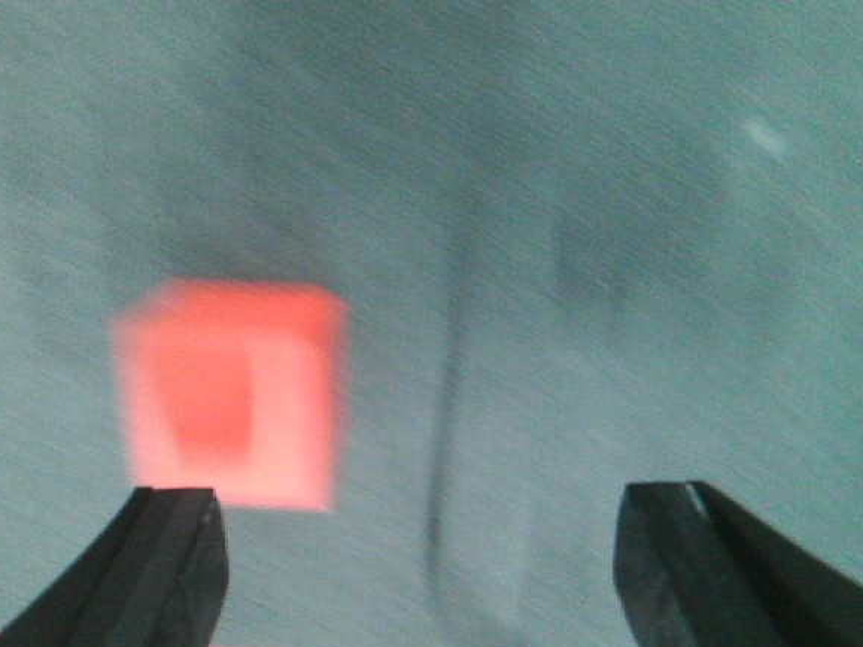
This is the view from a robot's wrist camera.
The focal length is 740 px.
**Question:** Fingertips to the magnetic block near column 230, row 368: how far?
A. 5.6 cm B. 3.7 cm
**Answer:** A. 5.6 cm

